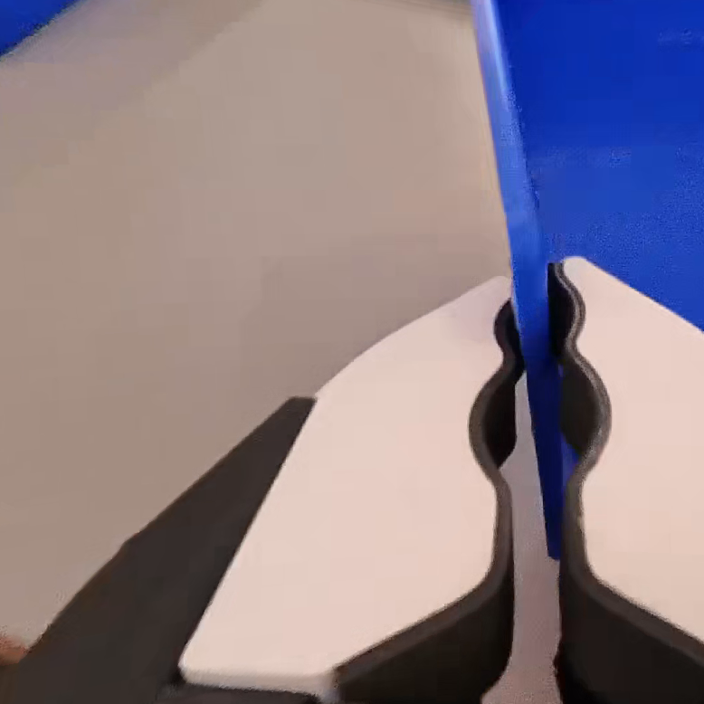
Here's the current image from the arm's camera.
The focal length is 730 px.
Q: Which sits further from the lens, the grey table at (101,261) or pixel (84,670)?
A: the grey table at (101,261)
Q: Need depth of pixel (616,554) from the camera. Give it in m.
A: 0.069 m
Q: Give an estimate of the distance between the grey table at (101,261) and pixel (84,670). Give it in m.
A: 0.388 m
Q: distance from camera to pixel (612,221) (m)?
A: 0.235 m
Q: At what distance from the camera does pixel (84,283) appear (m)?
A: 0.428 m
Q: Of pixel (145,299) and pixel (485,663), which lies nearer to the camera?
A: pixel (485,663)
